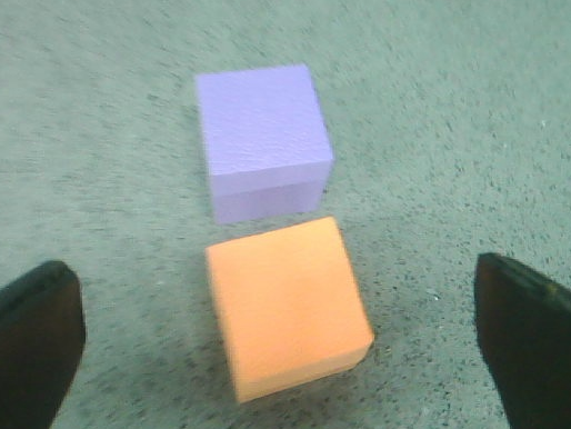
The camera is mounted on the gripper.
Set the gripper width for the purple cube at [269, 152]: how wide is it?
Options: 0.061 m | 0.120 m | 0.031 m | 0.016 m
0.061 m
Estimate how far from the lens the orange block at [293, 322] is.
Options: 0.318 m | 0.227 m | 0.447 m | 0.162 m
0.227 m
